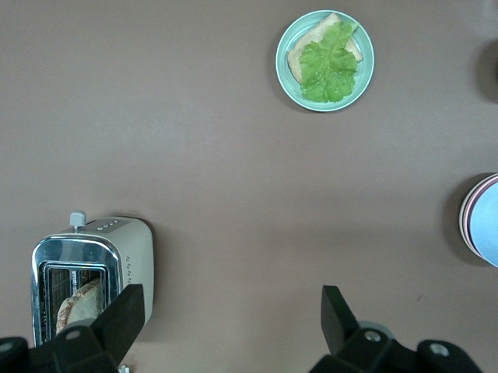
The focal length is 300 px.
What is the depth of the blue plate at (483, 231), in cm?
60.0
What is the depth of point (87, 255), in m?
0.498
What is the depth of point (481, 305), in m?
0.680
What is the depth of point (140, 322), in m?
0.147
